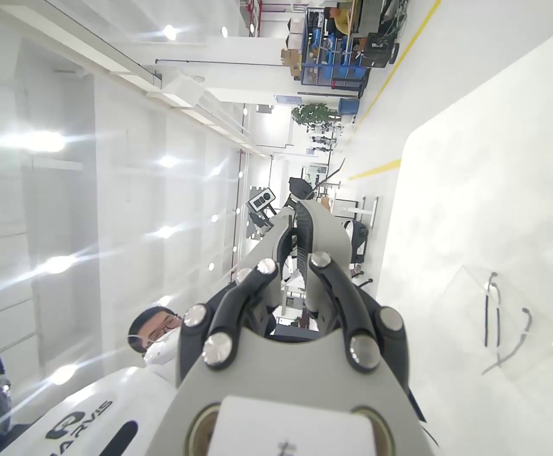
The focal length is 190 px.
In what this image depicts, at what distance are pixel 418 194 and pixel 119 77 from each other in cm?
647.3

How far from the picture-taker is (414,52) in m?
2.280

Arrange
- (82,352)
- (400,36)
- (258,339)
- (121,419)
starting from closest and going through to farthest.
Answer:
(258,339) → (121,419) → (400,36) → (82,352)

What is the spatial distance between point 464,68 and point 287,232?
206.8 cm

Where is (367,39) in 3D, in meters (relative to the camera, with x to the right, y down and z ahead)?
(1.192, -2.767, 3.071)

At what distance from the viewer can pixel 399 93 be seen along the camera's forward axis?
8.443 feet

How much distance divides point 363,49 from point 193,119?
4907mm

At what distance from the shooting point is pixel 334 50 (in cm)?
413.1

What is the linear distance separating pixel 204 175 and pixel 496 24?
622.2 cm

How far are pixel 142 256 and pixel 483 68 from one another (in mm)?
5804

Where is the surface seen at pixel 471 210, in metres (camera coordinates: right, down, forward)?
(0.284, -0.004, 0.307)

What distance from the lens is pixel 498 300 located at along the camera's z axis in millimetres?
242

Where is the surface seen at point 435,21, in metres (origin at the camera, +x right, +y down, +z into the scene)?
(1.398, -1.890, 1.887)

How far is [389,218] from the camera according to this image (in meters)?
2.343

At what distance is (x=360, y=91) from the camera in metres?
4.778

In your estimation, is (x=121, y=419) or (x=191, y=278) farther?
(x=191, y=278)

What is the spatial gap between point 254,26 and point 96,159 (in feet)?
18.801

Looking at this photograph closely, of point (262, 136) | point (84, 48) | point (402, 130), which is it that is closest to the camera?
point (402, 130)

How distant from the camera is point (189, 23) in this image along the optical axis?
186.90 inches

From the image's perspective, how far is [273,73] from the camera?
5021mm

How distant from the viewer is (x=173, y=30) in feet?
15.242

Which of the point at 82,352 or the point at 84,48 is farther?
the point at 84,48

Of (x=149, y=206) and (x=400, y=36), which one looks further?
(x=149, y=206)
